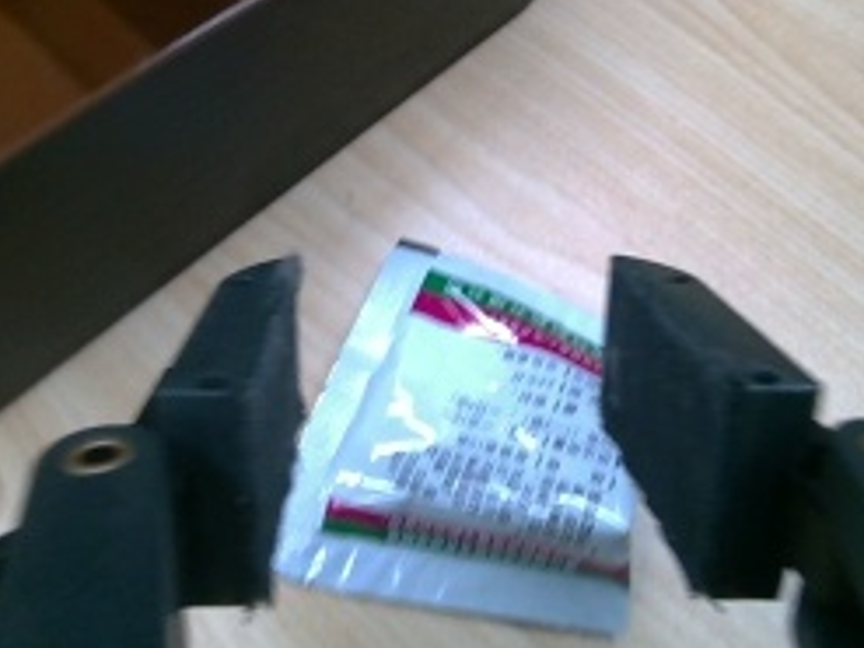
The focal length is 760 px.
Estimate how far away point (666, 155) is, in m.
0.205
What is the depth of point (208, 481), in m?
0.072
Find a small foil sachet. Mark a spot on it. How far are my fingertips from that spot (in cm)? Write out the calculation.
Where the fingertips would meet: pixel (450, 306), depth ≈ 11.2 cm
Small foil sachet: pixel (473, 439), depth ≈ 15.1 cm
Forward = object depth - fingertip depth = 15.1 - 11.2 = 3.9 cm
Right of the fingertips ≈ 0.8 cm
Down from the fingertips ≈ 2.9 cm
Distance = √(forward² + right² + down²) = √(3.9² + 0.8² + 2.9²) = 4.9 cm
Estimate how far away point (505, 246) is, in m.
0.189
